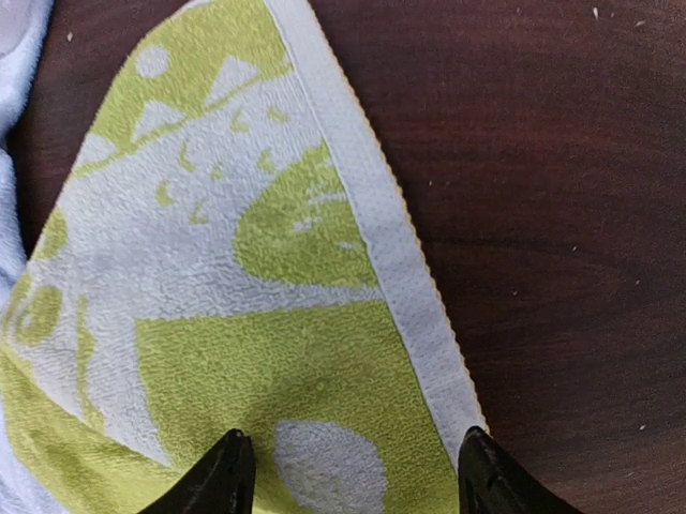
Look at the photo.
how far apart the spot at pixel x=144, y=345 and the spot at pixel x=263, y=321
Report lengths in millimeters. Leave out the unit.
43
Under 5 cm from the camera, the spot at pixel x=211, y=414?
No
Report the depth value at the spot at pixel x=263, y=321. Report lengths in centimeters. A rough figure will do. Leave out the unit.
10
